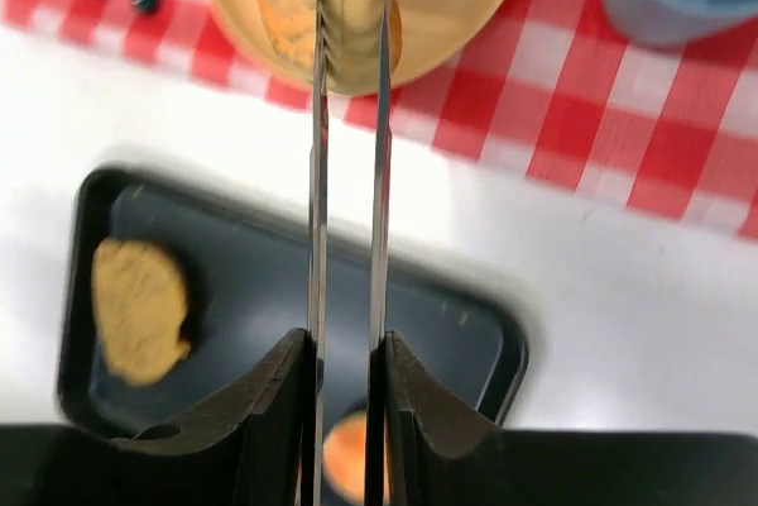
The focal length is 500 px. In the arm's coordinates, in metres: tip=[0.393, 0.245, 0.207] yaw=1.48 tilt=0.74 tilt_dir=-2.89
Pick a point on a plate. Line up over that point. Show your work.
Plate: at (454, 15)
Going straight down, the gripper lands at: (441, 257)
Gap right in the picture: about 0.008 m
Gap up in the picture: about 0.137 m
Picture right, in the arm's axes = (cos(yaw), sin(yaw)) = (cos(1.48), sin(1.48)) = (0.091, 0.996)
Picture up, in the arm's axes = (-sin(yaw), cos(yaw)) = (-0.996, 0.091)
Move = gap right * picture right + gap up * picture up = 0.008 * (0.091, 0.996) + 0.137 * (-0.996, 0.091) = (-0.136, 0.020) m
Goal = tip + move = (0.393, 0.245) + (-0.136, 0.020) = (0.257, 0.265) m
Length of the move = sqrt((-0.136)^2 + 0.020^2) = 0.137 m
Already lined up (within 0.02 m)? 0.137 >= 0.02, so no
